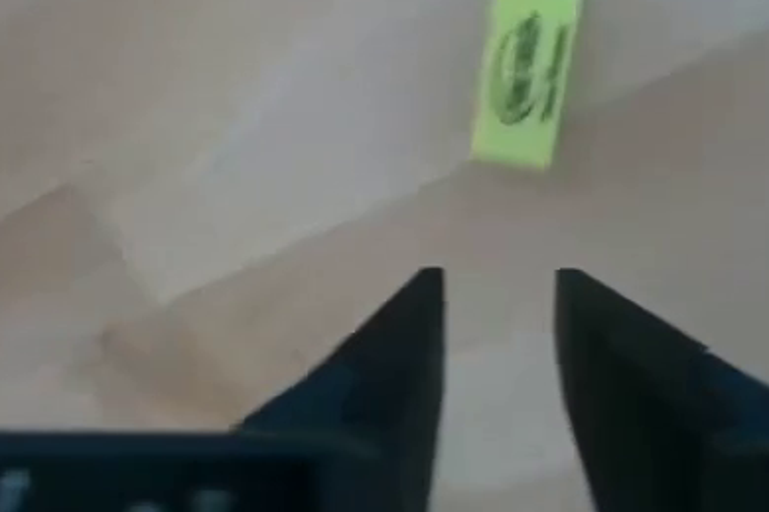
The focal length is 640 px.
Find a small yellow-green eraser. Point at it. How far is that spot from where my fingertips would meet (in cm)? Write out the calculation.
Where the fingertips would meet: pixel (505, 294), depth: about 10.9 cm
Small yellow-green eraser: pixel (529, 58), depth: about 16.3 cm
Forward = object depth - fingertip depth = 16.3 - 10.9 = 5.4 cm
Right of the fingertips: about 1.1 cm
Down from the fingertips: about -5.1 cm
Distance = sqrt(forward^2 + right^2 + down^2) = sqrt(5.4^2 + 1.1^2 + (-5.1)^2) = 7.5 cm
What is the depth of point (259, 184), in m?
0.190
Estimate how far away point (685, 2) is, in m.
0.154
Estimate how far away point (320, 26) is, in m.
0.173
